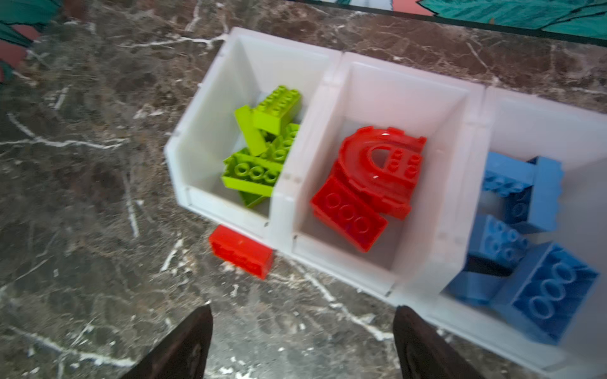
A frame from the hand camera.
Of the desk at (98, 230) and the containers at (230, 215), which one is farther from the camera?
Of the containers at (230, 215) and the desk at (98, 230), the one with the larger depth is the desk.
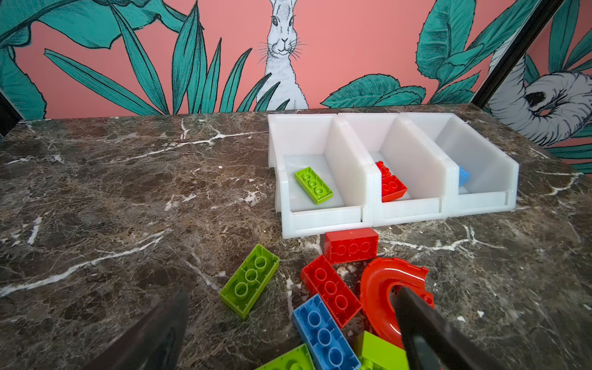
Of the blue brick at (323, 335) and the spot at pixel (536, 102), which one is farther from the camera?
Of the spot at pixel (536, 102) and the blue brick at (323, 335), the one with the larger depth is the spot at pixel (536, 102).
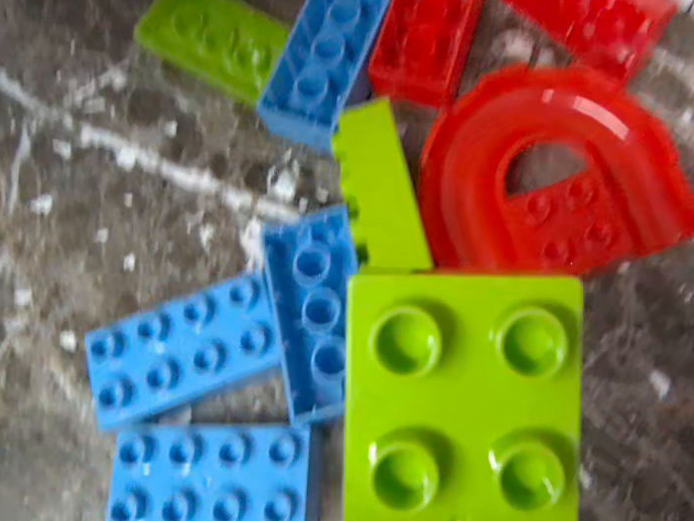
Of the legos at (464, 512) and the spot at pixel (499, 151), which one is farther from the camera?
Of the spot at pixel (499, 151) and the legos at (464, 512), the one with the larger depth is the spot at pixel (499, 151).
